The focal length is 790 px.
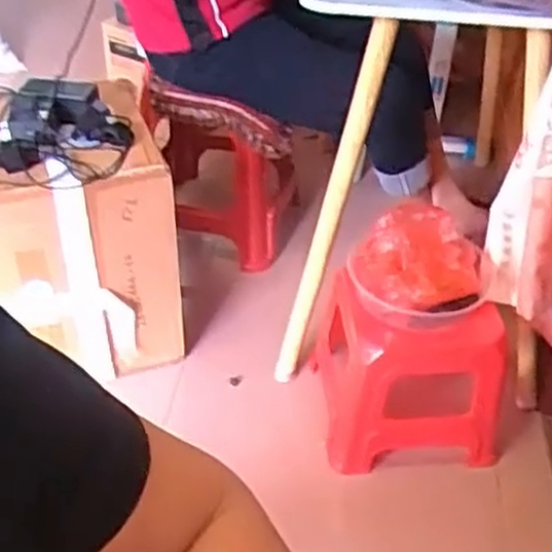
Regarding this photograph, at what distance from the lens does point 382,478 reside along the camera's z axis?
1.51 metres

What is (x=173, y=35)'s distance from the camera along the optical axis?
4.811 feet

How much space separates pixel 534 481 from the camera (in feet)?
4.58

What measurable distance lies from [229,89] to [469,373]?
678mm

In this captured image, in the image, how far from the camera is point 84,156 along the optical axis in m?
1.27

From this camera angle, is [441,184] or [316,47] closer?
[316,47]

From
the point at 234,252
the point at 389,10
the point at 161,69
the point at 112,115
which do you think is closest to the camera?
the point at 389,10

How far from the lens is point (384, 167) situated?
1.55 meters

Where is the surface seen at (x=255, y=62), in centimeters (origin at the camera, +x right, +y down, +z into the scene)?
(-3.8, -39.0, 146.1)

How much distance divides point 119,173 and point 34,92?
29.8 centimetres

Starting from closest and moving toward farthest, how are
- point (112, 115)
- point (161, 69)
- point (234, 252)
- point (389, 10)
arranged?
1. point (389, 10)
2. point (112, 115)
3. point (161, 69)
4. point (234, 252)

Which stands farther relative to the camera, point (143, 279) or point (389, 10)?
point (143, 279)

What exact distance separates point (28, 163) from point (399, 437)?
0.74 metres

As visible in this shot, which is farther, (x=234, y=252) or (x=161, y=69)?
(x=234, y=252)

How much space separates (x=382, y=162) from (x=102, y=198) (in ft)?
1.88

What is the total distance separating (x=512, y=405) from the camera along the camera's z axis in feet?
4.79

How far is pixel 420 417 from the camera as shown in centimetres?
127.7

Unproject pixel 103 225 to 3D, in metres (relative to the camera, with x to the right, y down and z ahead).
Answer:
(-0.284, -0.083, 1.295)

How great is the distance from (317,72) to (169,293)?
0.49 meters

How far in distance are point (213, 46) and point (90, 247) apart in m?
0.43

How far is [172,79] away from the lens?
1.51 metres

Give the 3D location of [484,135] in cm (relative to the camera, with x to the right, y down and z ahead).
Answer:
(51.5, -34.7, 197.8)

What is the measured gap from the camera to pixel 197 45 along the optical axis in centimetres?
144.9
